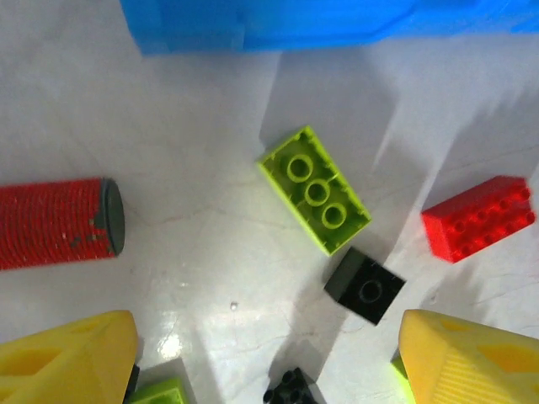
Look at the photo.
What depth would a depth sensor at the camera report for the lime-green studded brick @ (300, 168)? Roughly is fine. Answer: 7 in
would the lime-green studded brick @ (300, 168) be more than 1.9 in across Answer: no
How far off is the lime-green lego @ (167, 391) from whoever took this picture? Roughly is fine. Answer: 7 in
